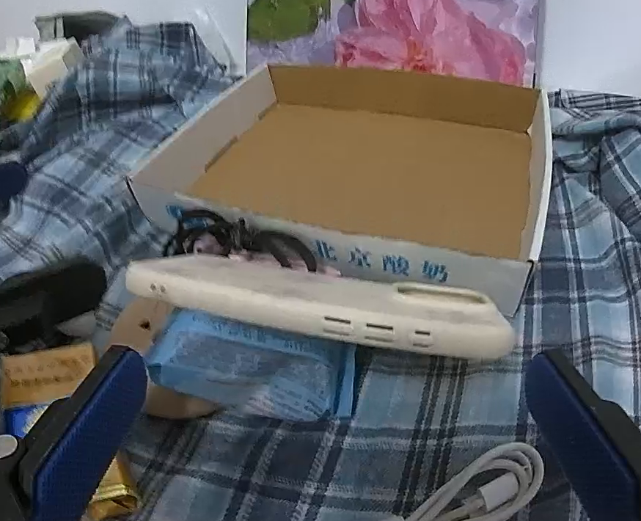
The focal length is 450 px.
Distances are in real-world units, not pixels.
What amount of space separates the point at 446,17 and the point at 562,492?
1.189ft

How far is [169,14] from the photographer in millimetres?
558

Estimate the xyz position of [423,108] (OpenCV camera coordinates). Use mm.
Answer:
(82, -120, 339)

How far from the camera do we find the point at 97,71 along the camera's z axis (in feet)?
1.349

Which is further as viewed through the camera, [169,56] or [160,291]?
[169,56]

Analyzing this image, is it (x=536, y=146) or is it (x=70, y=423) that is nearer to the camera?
(x=70, y=423)

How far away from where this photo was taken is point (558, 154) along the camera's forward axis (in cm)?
28.8

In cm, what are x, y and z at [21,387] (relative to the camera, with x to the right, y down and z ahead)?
(-13.6, 6.1, 16.7)

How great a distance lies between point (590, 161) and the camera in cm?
27.4

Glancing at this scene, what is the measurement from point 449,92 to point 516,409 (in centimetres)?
24.7

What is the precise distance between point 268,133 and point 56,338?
0.231 meters

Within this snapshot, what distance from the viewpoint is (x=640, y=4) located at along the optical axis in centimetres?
31.9

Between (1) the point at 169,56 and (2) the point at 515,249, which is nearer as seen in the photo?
(2) the point at 515,249

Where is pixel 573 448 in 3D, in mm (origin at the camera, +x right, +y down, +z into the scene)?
(51, 40, 76)

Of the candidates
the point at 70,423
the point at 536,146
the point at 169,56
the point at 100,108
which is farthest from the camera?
the point at 169,56

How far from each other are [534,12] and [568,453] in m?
0.353

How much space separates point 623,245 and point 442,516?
0.570 ft

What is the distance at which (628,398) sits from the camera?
15.9 cm

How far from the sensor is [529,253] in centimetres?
18.2

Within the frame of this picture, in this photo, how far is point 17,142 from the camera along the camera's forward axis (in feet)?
1.353

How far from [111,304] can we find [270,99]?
23.6cm

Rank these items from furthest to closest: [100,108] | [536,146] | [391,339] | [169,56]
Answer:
[169,56] → [100,108] → [536,146] → [391,339]

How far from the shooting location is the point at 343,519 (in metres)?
0.146
